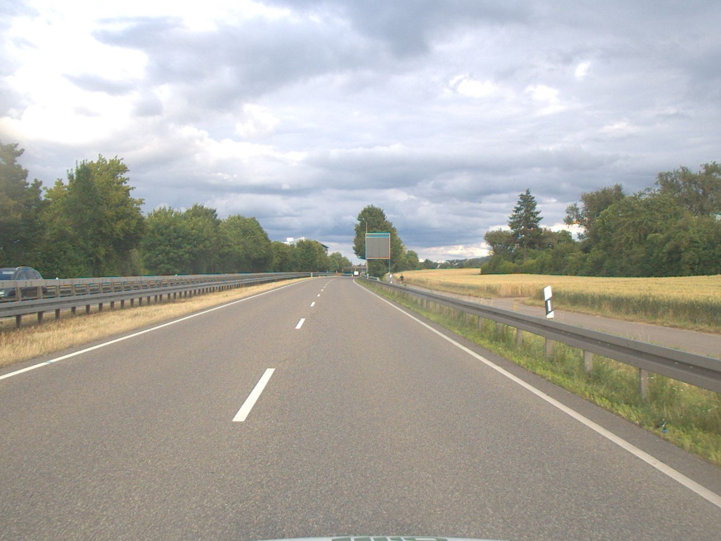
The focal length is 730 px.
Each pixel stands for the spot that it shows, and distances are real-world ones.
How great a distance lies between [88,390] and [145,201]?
57088 mm

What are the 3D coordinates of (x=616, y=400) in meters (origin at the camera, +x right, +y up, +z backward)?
(3.12, -1.51, -8.94)

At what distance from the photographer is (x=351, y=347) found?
14.8 meters

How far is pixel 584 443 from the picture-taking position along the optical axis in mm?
6602

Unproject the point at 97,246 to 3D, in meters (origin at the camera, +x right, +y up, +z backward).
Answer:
(-22.47, 1.93, -61.99)

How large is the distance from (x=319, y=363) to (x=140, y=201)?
54919mm

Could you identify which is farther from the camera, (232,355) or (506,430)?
(232,355)

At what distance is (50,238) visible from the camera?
54.3 metres

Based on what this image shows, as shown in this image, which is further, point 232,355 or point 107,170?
point 107,170

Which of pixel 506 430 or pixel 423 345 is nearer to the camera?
pixel 506 430

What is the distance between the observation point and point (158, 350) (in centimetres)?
1385

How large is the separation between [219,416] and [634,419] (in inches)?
174

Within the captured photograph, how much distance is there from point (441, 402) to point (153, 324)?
1299cm

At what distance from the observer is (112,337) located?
16.3m

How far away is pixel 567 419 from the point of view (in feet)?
25.2

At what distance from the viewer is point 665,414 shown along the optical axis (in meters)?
7.80

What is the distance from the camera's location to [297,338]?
1656 cm

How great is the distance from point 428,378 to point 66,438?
5.45 m

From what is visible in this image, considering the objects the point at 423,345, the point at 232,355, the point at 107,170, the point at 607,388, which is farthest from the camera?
the point at 107,170

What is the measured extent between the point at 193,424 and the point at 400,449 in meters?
2.22

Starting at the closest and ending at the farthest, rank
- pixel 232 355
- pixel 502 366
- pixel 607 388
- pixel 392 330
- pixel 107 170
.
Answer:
pixel 607 388 < pixel 502 366 < pixel 232 355 < pixel 392 330 < pixel 107 170

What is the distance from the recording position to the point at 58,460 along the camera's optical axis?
5.86 meters

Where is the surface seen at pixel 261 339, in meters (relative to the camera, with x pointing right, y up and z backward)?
(-2.23, -1.47, -16.41)
